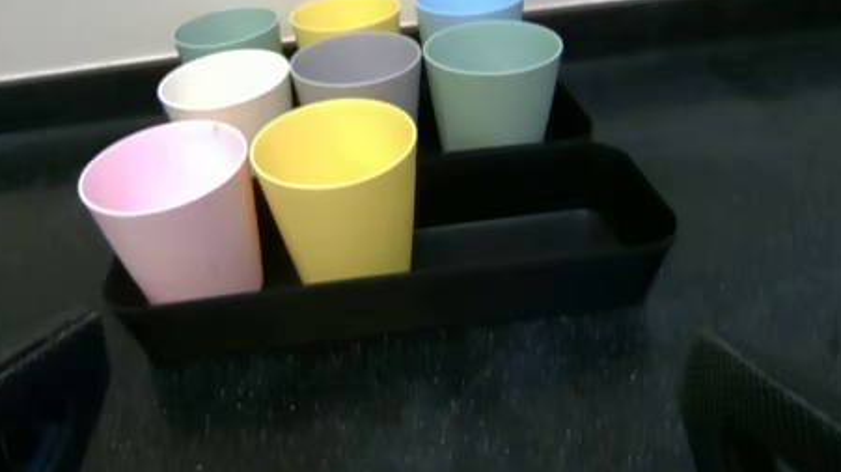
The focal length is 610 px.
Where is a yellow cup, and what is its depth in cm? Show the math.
Position in the image: (334, 150)
Edges: (328, 102), (350, 276)
Size in the image = √((350 - 328)² + (276 - 102)²) = 175 px
Physical size ≈ 8.5 cm
Depth = focal length · physical size / size in the image = 610 · 8.5 / 175 = 29.6 cm
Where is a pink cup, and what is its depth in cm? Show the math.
Position in the image: (165, 189)
Edges: (157, 126), (180, 298)
Size in the image = √((180 - 157)² + (298 - 126)²) = 174 px
Physical size ≈ 8.1 cm
Depth = focal length · physical size / size in the image = 610 · 8.1 / 174 = 28.4 cm
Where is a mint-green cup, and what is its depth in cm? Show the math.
Position in the image: (493, 120)
Edges: (431, 89), (557, 77)
Size in the image = √((557 - 431)² + (89 - 77)²) = 127 px
Physical size ≈ 6.7 cm
Depth = focal length · physical size / size in the image = 610 · 6.7 / 127 = 32.2 cm
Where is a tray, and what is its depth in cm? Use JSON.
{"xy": [547, 222], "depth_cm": 33.2}
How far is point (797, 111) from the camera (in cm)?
40.8
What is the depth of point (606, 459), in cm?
22.3
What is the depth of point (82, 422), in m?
0.099
